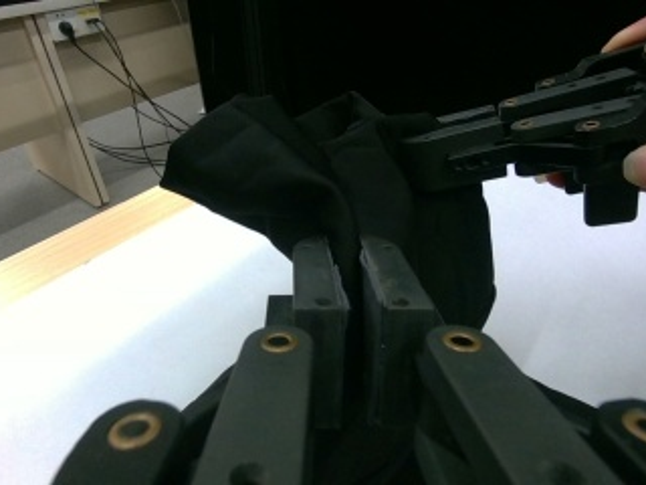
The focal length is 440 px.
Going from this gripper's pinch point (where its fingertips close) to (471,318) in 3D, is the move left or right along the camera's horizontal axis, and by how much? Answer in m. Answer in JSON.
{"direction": "right", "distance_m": 0.058}

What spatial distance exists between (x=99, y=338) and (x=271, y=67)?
1.217m

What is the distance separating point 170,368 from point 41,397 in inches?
3.04

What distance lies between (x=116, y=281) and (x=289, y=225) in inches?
10.13

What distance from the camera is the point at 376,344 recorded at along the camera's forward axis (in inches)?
3.25

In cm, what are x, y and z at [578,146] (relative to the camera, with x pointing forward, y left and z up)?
(15.4, -8.8, 3.3)

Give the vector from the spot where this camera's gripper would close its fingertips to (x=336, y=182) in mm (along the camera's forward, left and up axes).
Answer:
(15, 1, 25)

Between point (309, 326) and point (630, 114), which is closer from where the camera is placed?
point (309, 326)

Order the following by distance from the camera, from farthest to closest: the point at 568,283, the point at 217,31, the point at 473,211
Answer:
1. the point at 217,31
2. the point at 568,283
3. the point at 473,211

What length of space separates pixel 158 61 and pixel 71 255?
142.3cm

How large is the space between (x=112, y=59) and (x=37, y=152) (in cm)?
63.6

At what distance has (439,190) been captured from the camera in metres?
0.182

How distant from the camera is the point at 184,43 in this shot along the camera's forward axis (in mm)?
1641

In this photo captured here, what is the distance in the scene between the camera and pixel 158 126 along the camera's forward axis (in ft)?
6.889

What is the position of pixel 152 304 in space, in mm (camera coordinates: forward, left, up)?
(319, 126, -46)

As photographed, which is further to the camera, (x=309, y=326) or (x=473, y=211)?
(x=473, y=211)

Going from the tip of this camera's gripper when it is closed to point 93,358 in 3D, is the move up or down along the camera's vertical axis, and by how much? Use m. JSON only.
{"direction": "down", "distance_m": 0.068}

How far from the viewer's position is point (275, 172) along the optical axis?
11.7 centimetres

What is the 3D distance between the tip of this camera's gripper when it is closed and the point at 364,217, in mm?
48

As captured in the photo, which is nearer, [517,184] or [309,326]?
[309,326]

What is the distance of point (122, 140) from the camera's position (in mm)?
2045

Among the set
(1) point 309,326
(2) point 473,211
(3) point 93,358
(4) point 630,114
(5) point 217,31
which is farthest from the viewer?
(5) point 217,31

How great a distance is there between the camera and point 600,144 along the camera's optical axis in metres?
0.148

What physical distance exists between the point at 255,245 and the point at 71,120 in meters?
1.386

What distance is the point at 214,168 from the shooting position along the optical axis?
12.1 centimetres

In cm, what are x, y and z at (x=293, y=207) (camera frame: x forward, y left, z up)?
(12.6, 0.9, 1.0)

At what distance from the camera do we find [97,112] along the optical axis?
1504 millimetres
